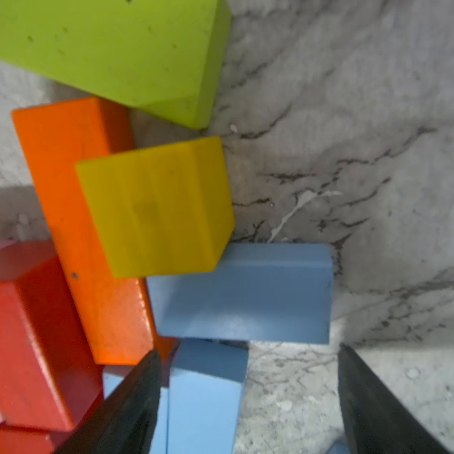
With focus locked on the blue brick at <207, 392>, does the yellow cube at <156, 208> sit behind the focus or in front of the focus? in front of the focus
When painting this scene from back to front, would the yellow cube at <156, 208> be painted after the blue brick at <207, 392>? yes
